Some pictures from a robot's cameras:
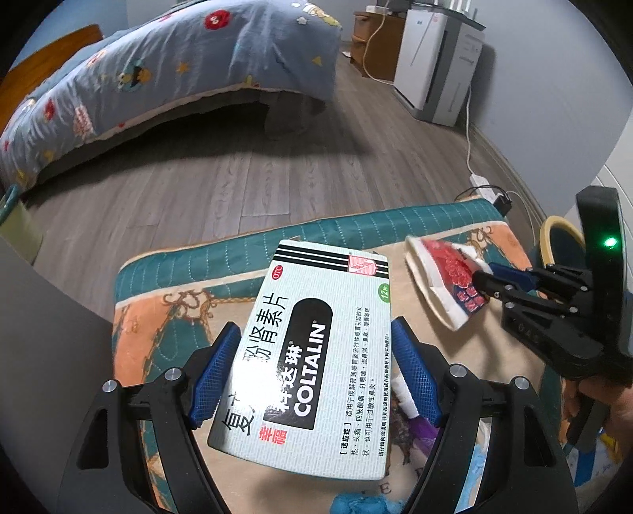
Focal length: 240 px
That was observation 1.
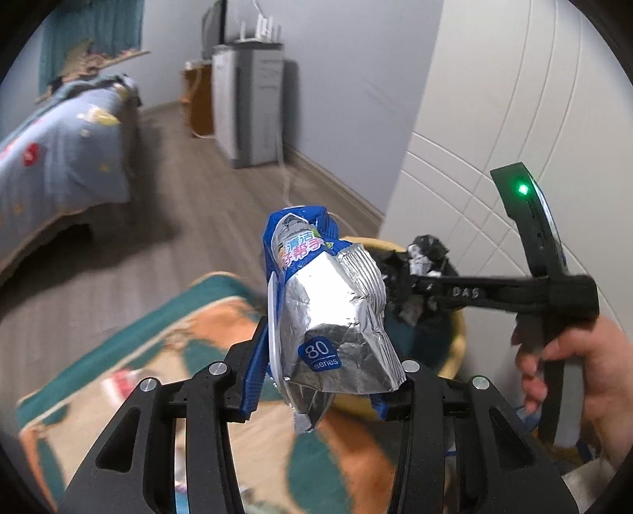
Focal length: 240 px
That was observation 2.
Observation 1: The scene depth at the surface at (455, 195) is 664 mm.
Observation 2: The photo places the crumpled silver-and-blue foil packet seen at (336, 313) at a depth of 71 mm.
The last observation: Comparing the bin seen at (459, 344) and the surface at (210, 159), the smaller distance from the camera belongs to the bin seen at (459, 344).
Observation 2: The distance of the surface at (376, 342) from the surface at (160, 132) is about 2178 mm.
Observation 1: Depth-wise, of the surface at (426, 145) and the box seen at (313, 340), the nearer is the box seen at (313, 340).
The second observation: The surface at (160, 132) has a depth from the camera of 1466 mm.
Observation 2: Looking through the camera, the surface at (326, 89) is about 743 mm away.
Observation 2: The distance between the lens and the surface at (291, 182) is 1000 mm.
